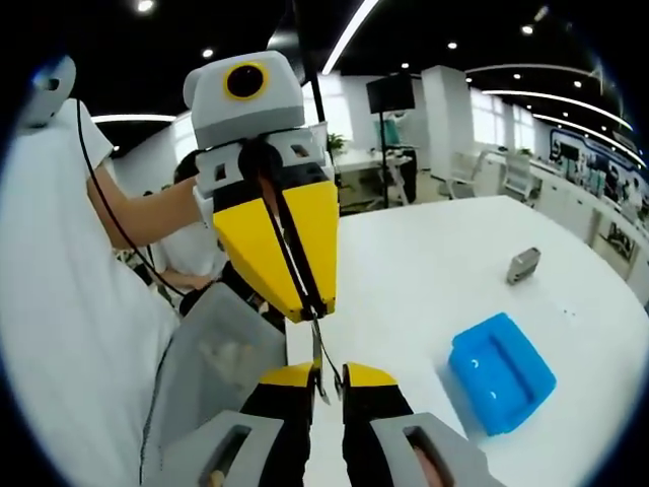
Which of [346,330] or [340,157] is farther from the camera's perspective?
[340,157]

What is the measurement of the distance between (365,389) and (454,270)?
464mm

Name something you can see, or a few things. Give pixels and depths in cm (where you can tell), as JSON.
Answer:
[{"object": "tweezers", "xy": [319, 350]}, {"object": "table", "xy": [446, 255], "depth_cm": 49.5}]

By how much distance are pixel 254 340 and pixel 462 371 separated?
32.1 centimetres

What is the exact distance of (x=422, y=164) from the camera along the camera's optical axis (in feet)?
13.686

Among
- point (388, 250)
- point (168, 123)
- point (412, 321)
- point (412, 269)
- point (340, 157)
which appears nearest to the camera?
point (412, 321)

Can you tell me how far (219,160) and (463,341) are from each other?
35.7 centimetres

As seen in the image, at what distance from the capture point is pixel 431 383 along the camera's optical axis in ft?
0.815

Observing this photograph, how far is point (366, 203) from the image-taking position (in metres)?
2.698

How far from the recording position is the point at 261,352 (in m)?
0.313

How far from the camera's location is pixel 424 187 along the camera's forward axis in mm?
3376

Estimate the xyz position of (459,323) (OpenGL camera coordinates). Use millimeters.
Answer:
(240, -114, -323)

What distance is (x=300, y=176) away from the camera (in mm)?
103

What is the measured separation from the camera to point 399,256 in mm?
525

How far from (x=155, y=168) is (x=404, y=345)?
5527 millimetres

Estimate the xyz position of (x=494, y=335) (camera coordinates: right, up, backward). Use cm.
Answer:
(28.6, -12.9, -26.8)

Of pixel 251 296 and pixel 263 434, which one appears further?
pixel 251 296

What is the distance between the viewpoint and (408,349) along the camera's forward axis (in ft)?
1.008
